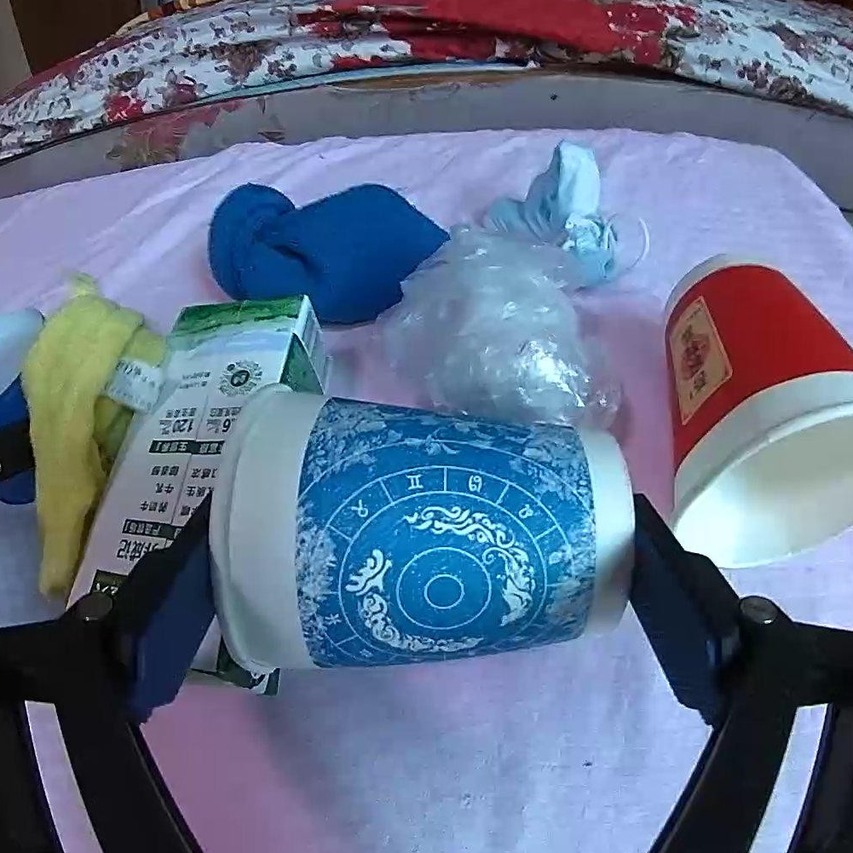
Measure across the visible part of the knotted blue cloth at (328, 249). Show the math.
Real span ≈ 5.6 cm
Endpoints: (327, 325), (329, 196)
Span in pixels = √((329 − 327)² + (325 − 196)²) = 129 px
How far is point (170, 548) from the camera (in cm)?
8.8
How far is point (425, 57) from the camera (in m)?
0.383
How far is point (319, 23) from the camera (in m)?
0.382
